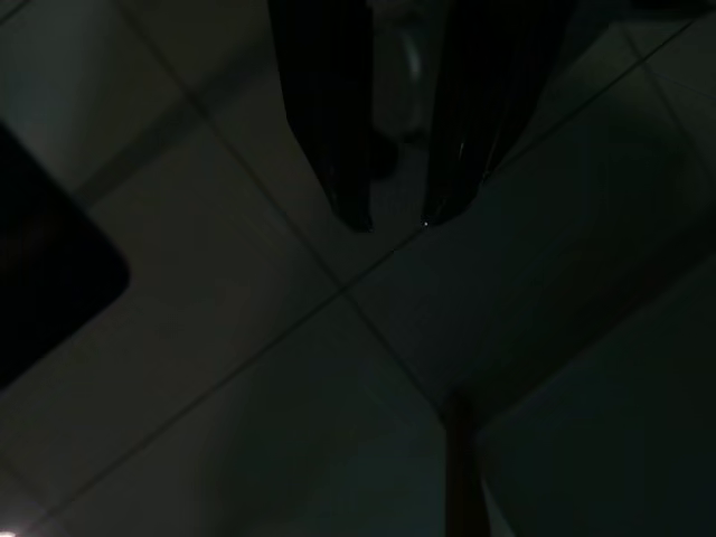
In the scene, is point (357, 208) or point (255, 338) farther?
point (255, 338)

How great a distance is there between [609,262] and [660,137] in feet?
0.73

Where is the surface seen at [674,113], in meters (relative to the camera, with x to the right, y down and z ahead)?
(0.521, -0.269, 0.728)

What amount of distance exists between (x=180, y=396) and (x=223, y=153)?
384 millimetres

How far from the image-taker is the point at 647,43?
66.8cm

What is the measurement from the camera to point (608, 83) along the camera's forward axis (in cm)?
68.5

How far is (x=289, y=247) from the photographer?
2.165ft

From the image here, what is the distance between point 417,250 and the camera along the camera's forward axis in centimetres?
67.9

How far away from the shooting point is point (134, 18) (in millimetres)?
606

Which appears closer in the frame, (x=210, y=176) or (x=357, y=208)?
(x=357, y=208)

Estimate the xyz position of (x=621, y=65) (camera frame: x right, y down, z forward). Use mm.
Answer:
(403, -324, 676)

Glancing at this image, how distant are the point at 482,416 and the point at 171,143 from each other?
62.9cm

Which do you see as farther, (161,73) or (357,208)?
(161,73)

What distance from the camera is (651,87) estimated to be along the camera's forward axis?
2.298 ft

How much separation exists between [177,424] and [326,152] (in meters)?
0.75

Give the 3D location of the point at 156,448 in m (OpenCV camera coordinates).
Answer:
(-0.331, 0.281, 0.723)

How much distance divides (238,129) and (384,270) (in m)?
0.29

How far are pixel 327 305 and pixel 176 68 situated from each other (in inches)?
15.70

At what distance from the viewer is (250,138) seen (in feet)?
2.08

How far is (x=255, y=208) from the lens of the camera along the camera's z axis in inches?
25.53

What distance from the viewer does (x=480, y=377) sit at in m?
0.72
